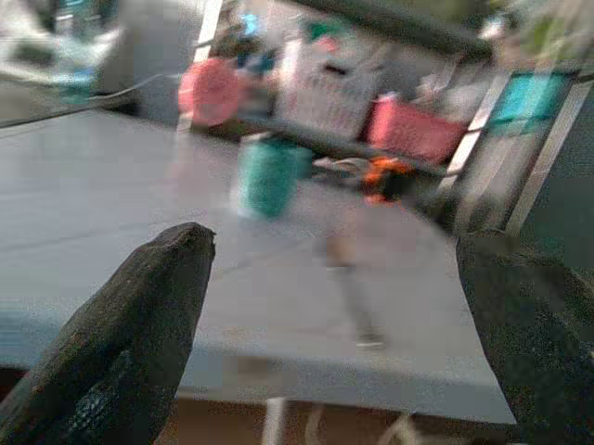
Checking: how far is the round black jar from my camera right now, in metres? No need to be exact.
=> Not visible.
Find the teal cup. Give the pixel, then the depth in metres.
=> (266, 176), 0.49 m
